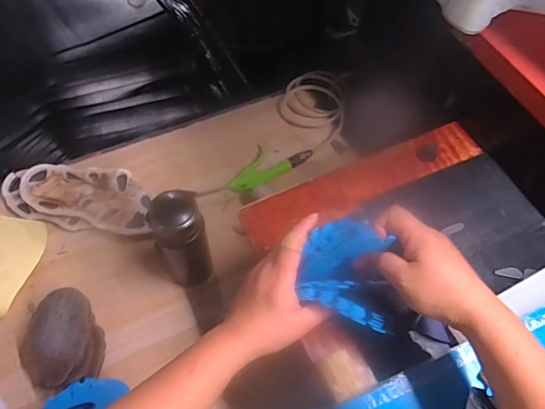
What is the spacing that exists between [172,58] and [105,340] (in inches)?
27.08

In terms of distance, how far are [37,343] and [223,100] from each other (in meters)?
0.803

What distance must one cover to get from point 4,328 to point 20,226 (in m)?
0.176

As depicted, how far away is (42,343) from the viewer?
1.937ft

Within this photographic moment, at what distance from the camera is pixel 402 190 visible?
52.6 cm

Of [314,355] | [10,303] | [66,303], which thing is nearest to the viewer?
[314,355]

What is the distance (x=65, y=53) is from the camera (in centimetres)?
94.5

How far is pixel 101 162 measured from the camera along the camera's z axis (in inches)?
31.90

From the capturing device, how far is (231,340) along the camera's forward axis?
1.201 ft

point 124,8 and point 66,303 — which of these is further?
point 124,8

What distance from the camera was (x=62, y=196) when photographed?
752 millimetres

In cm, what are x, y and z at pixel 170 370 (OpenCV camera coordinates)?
(-8.9, 14.4, 35.7)

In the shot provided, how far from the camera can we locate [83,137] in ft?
3.163

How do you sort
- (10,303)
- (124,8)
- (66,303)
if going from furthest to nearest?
(124,8), (10,303), (66,303)

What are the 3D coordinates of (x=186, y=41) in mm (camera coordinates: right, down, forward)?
(-213, -405, 1016)

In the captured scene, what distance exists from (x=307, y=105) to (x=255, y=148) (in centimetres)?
16.9

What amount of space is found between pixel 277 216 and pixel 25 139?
74.5 centimetres

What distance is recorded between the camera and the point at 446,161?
55.9cm

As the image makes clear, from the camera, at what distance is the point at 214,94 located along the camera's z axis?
114.4 centimetres

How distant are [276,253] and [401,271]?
0.118m

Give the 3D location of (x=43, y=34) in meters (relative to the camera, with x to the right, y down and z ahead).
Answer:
(-0.540, -0.401, 0.965)

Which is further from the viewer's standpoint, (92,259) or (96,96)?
(96,96)

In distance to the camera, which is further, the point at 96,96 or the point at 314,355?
the point at 96,96
